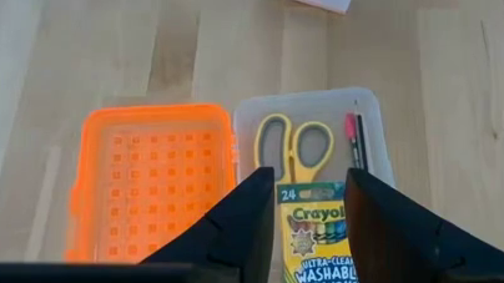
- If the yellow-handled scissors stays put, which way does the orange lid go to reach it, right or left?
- right
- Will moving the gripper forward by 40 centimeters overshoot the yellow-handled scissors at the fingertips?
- yes
